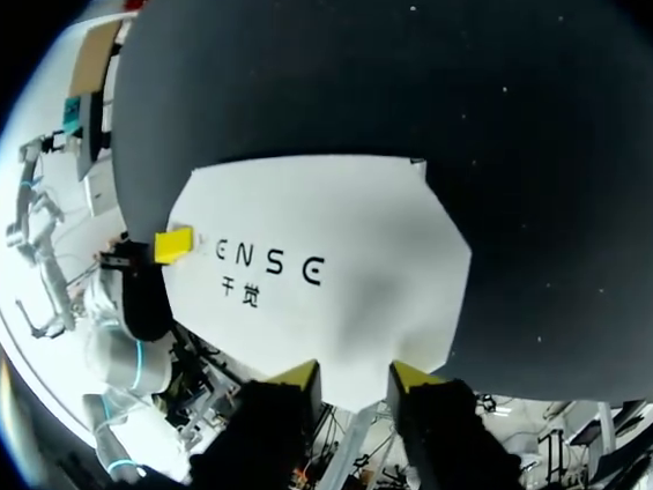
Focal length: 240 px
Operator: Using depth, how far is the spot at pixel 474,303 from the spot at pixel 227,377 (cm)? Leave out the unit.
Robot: 326.3
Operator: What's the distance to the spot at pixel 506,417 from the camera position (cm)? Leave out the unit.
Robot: 101.8
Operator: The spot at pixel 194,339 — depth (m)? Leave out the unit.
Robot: 2.598
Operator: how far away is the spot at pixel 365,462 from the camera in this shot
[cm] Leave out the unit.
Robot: 208.7
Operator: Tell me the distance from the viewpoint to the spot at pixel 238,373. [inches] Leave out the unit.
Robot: 100.8
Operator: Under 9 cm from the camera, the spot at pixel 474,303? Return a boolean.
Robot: false
